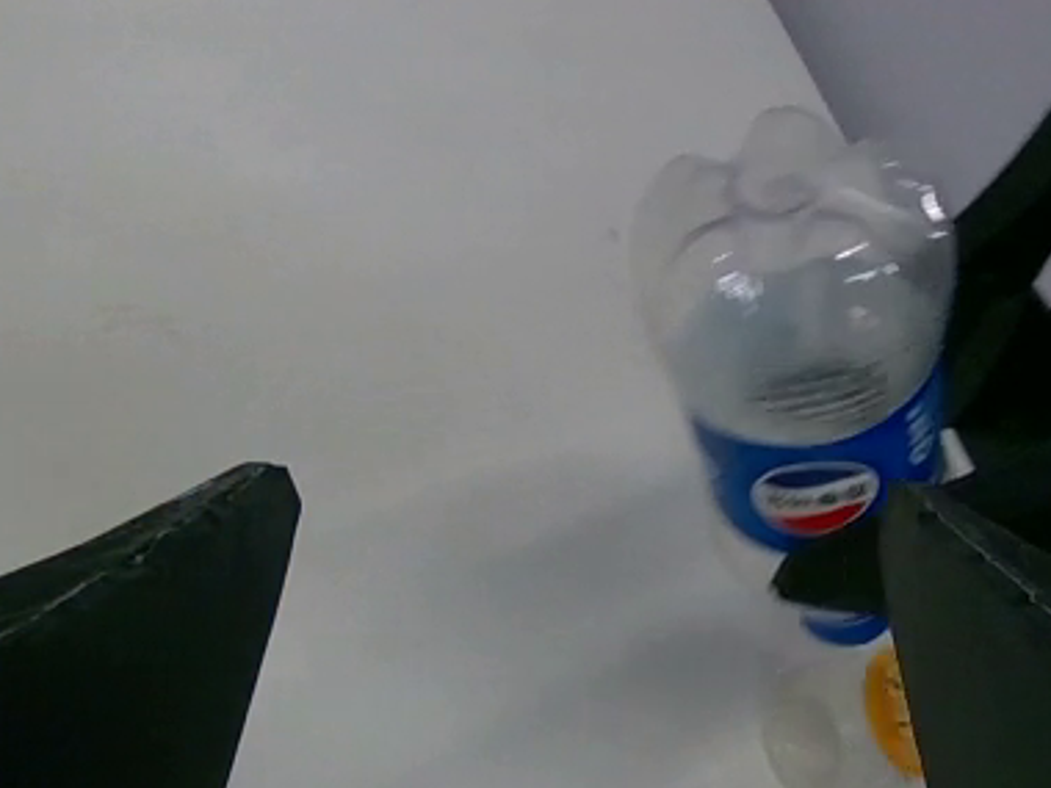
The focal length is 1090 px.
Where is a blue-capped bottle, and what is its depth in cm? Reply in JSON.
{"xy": [792, 258], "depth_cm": 19.0}
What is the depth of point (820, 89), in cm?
86.2
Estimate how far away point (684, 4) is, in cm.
75.0
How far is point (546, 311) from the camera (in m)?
0.53
